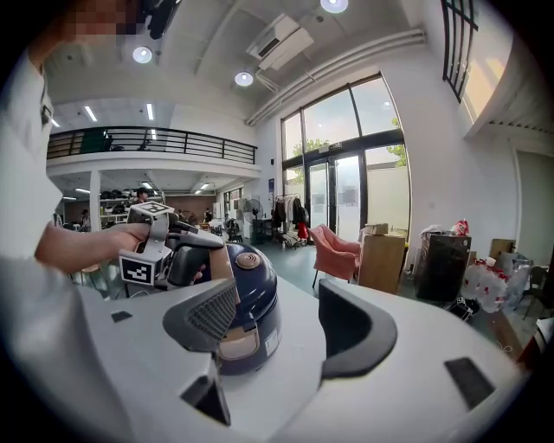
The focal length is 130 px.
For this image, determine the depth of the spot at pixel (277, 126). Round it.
14 feet

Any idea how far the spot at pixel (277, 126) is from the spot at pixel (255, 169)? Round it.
6 feet

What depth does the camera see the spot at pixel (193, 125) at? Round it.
12 feet

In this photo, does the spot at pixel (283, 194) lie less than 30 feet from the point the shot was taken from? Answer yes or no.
yes

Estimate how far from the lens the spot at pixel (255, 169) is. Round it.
16 feet

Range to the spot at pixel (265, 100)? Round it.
14 feet

